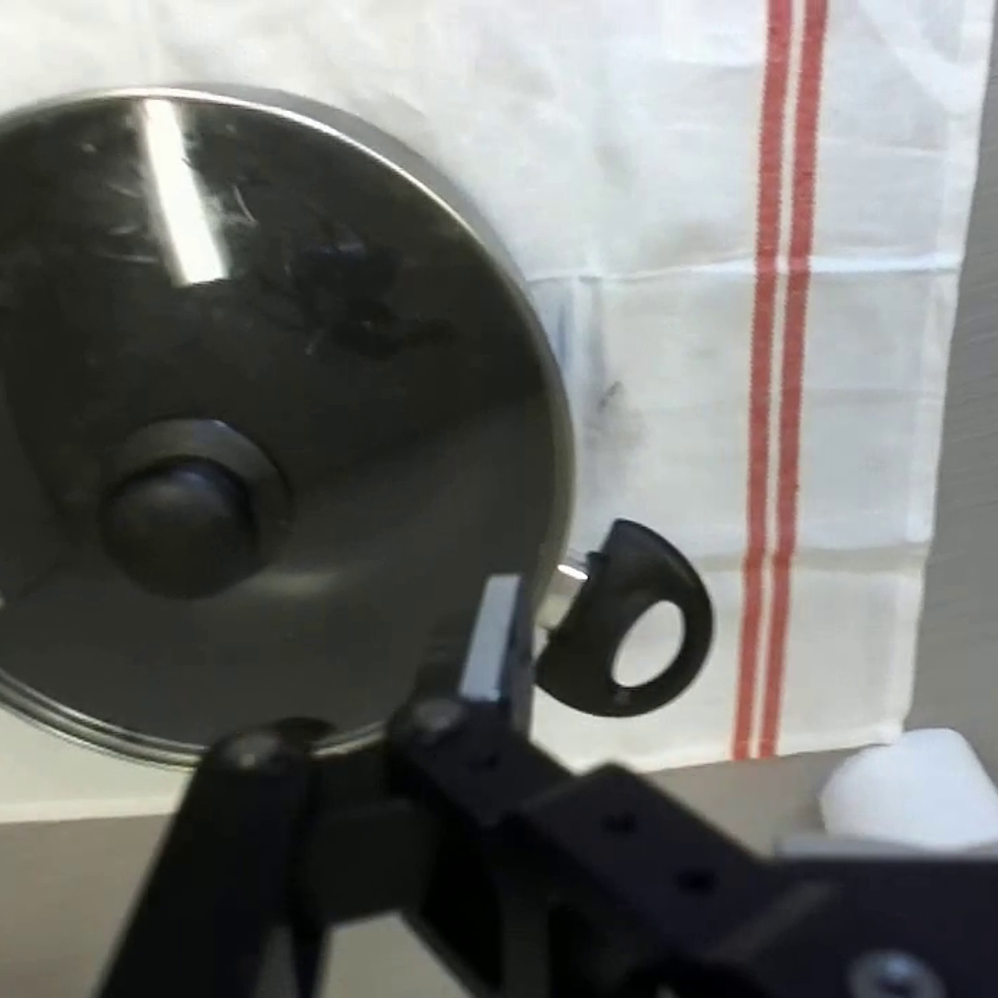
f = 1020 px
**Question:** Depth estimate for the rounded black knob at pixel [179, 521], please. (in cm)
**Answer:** About 30.3 cm

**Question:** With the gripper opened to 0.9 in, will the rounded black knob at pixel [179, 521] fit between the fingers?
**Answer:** Nope

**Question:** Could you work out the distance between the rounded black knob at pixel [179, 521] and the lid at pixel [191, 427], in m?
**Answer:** About 0.034 m

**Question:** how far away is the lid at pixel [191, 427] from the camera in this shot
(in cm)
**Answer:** About 31.9 cm

